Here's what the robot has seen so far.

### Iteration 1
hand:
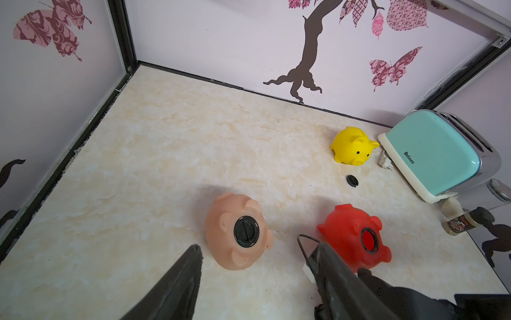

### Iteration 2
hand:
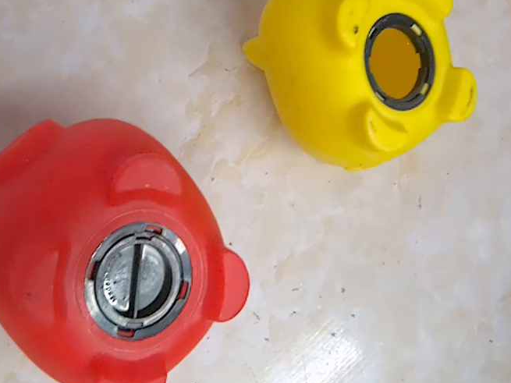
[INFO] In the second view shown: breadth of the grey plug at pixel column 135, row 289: 42 mm
